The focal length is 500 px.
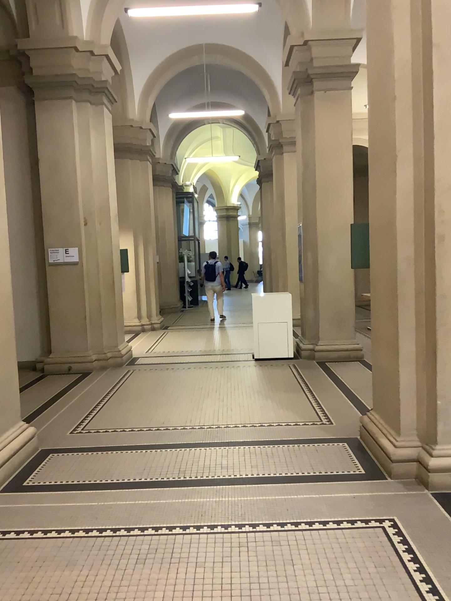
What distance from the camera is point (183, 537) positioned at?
2758 mm

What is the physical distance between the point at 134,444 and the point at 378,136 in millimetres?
3098

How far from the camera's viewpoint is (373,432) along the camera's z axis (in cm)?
380

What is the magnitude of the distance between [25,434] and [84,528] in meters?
1.41

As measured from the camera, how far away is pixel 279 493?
3246 millimetres

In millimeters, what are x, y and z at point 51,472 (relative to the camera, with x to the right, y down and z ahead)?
(-1277, 1316, 3695)

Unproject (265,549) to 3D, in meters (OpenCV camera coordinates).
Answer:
(0.21, 1.34, 2.62)

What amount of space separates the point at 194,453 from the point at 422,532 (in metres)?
1.82

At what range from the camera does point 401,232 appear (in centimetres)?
341

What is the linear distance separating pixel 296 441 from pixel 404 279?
164 centimetres

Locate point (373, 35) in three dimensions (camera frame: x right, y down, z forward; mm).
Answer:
(1034, -1796, 3471)

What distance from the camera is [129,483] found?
3467mm

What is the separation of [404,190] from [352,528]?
2.15 metres

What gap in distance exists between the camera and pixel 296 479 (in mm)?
3451

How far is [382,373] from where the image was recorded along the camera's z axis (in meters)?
3.83

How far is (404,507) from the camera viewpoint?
300cm

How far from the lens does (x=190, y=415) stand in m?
4.91
